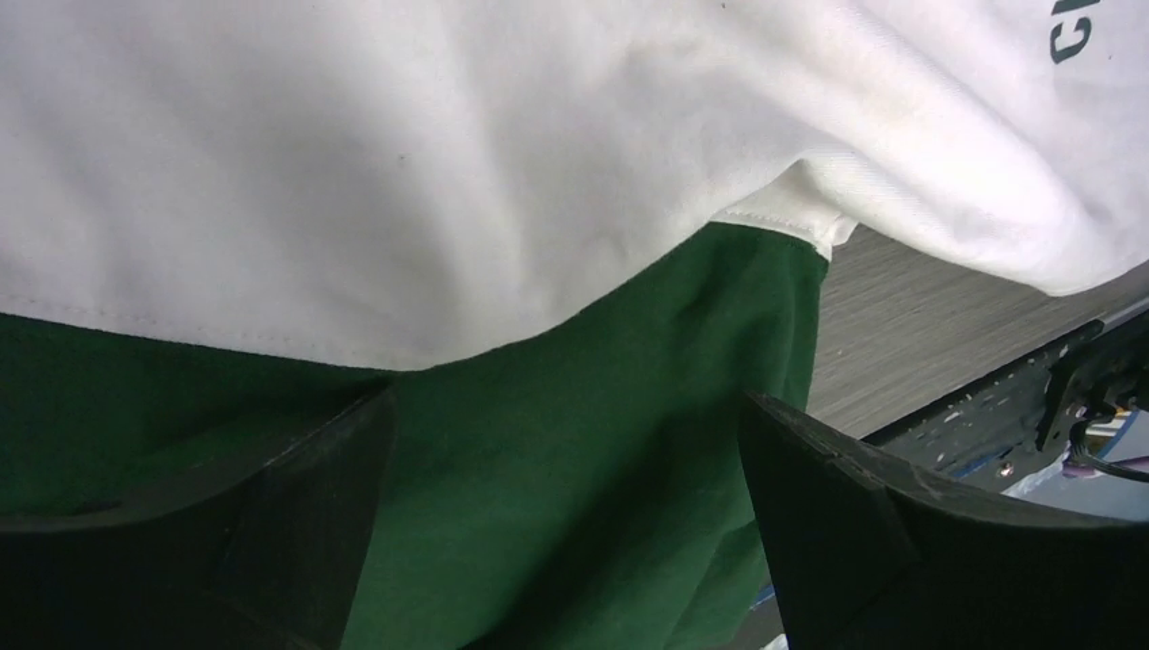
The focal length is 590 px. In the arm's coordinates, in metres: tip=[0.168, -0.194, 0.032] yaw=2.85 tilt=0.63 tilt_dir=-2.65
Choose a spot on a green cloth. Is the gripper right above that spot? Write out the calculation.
Green cloth: at (568, 534)
Going straight down, the gripper lands at: (535, 370)
Error right in the picture: about 0.008 m
Error up in the picture: about -0.061 m
Picture right, in the arm's axes = (cos(yaw), sin(yaw)) = (cos(2.85), sin(2.85)) = (-0.958, 0.287)
Picture up, in the arm's axes = (-sin(yaw), cos(yaw)) = (-0.287, -0.958)
Move = error right * picture right + error up * picture up = 0.008 * (-0.958, 0.287) + (-0.061) * (-0.287, -0.958) = (0.010, 0.061) m
New position = tip + move = (0.168, -0.194) + (0.010, 0.061) = (0.178, -0.133) m
Length of the move = sqrt(0.010^2 + 0.061^2) = 0.062 m
Lined up (within 0.02 m)? 0.062 >= 0.02, so no
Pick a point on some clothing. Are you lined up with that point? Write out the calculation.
Clothing: at (344, 183)
Going straight down, the gripper lands at: (535, 370)
Error right in the picture: about -0.042 m
Error up in the picture: about 0.055 m
Picture right, in the arm's axes = (cos(yaw), sin(yaw)) = (cos(2.85), sin(2.85)) = (-0.958, 0.287)
Picture up, in the arm's axes = (-sin(yaw), cos(yaw)) = (-0.287, -0.958)
Move = error right * picture right + error up * picture up = -0.042 * (-0.958, 0.287) + 0.055 * (-0.287, -0.958) = (0.024, -0.065) m
New position = tip + move = (0.168, -0.194) + (0.024, -0.065) = (0.192, -0.259) m
Length of the move = sqrt(0.024^2 + (-0.065)^2) = 0.069 m
Lined up (within 0.02 m)? 0.069 >= 0.02, so no
